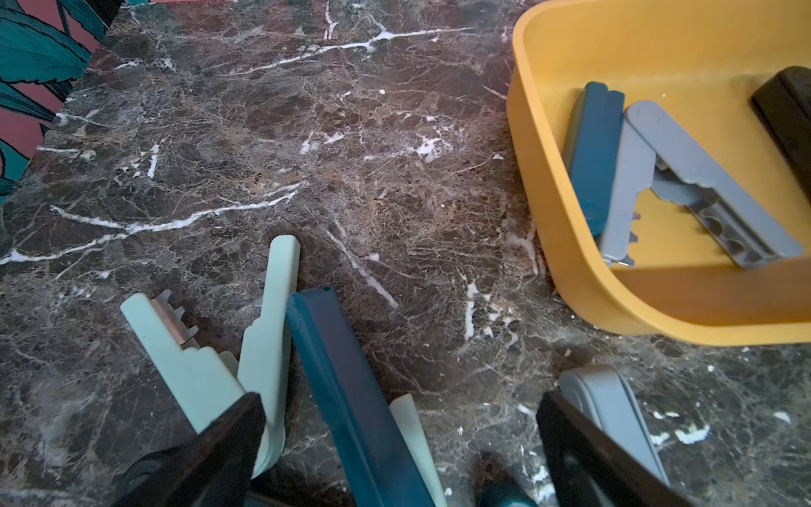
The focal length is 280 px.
1. The distance from the gripper fingertips to the yellow plastic storage box located at (691, 55) is what (inches)?
15.0 inches
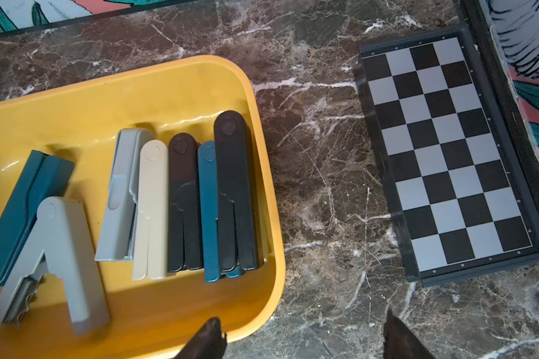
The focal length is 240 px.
2. The distance from the gripper fingertips to the chequered board located at (467, 222) is what (inches)?
8.5 inches
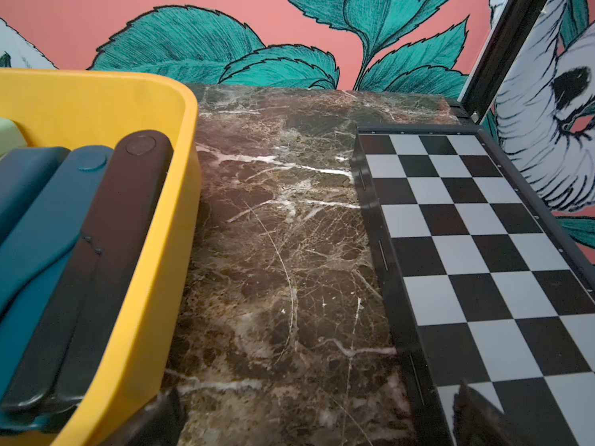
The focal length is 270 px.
3. The distance from the gripper fingertips to the black-and-white chequered board located at (504, 310) is what (inches)?
4.7 inches
